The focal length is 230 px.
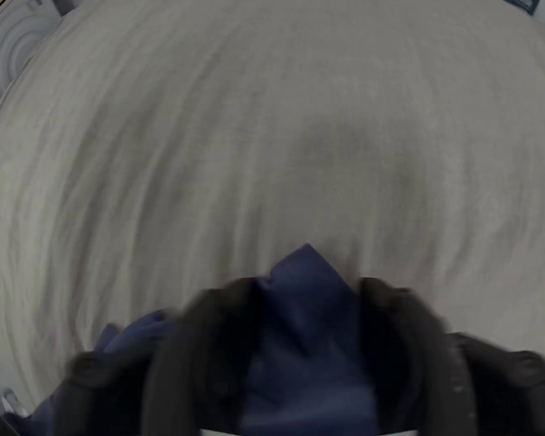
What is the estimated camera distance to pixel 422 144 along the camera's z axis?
12.0cm

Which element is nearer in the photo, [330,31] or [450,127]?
[450,127]

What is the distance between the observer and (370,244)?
0.114m

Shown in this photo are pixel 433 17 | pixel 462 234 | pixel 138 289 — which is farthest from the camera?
pixel 433 17

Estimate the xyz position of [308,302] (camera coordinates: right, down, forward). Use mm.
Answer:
(16, 42, 108)

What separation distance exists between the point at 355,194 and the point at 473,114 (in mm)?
129

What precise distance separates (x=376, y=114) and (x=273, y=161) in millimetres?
76

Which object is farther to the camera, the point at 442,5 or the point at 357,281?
the point at 442,5

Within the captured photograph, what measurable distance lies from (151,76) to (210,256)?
0.175 m

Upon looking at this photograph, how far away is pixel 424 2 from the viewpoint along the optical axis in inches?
6.64

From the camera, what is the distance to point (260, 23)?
0.565ft

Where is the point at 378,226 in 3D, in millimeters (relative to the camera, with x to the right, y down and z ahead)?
(56, 6, 115)

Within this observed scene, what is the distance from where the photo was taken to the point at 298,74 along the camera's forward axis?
14.6 cm

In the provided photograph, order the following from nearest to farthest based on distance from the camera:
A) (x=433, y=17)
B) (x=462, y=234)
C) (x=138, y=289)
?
(x=462, y=234)
(x=138, y=289)
(x=433, y=17)

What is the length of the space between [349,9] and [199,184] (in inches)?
9.51

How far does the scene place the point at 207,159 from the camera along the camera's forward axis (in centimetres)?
13.8

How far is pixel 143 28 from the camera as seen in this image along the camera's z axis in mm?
209

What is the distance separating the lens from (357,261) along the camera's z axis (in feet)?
0.370

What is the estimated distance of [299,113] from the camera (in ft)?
0.449

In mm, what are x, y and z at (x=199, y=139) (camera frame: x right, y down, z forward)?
(-50, -50, 142)

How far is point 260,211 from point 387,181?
0.075 metres

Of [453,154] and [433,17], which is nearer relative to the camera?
[453,154]

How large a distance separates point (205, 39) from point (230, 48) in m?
0.040
